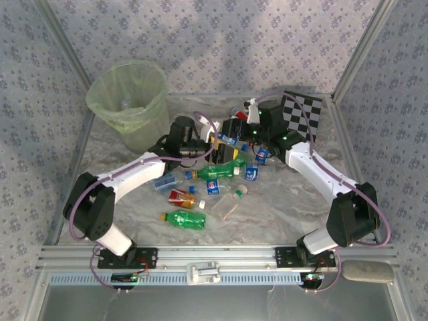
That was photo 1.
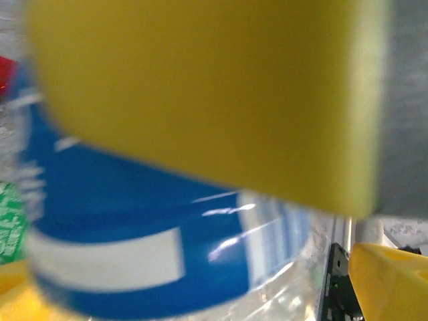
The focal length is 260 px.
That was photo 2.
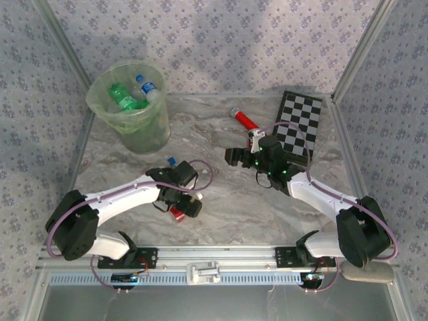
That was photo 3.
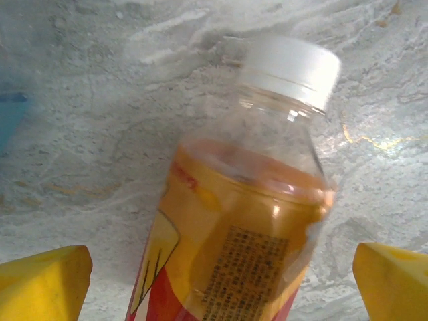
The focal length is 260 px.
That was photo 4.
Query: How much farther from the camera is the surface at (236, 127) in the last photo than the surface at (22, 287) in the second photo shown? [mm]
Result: 55
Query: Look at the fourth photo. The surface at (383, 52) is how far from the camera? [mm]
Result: 114
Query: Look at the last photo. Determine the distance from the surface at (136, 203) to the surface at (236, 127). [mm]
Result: 60
